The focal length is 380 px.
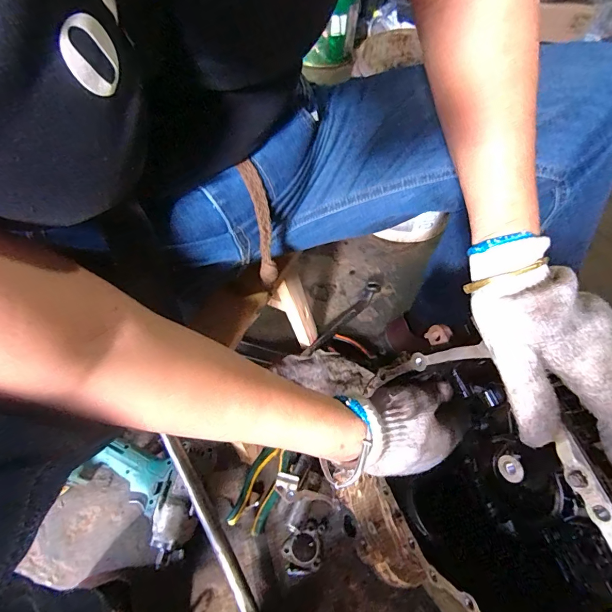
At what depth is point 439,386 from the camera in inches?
14.50

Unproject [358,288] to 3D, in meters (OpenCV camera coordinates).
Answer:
(0.111, -0.037, 0.794)

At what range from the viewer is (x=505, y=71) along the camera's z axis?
0.797ft

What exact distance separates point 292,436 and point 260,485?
0.313 metres

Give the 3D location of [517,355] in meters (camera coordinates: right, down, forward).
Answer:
(0.136, 0.032, 0.242)

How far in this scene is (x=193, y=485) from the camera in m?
0.477

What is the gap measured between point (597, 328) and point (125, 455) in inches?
21.37

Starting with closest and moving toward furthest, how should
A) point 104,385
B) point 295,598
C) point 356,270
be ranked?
point 104,385
point 295,598
point 356,270

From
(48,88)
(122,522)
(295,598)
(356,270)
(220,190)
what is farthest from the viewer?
(356,270)

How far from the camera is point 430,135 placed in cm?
36.8

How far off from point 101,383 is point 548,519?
399 mm

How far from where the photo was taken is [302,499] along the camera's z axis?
0.507 metres

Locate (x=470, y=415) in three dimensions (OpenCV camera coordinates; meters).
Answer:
(0.183, 0.122, 0.419)

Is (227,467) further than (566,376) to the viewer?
Yes

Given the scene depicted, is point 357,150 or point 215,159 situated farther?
point 357,150

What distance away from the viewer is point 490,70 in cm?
24.5

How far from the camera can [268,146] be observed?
0.300 m

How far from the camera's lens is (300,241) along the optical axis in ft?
1.352

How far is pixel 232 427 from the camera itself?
0.252m

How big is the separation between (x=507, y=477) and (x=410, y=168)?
0.284 meters

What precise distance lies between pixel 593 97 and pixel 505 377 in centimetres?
28.8

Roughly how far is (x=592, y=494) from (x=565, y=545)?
15.8 centimetres

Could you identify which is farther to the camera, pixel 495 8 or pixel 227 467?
pixel 227 467
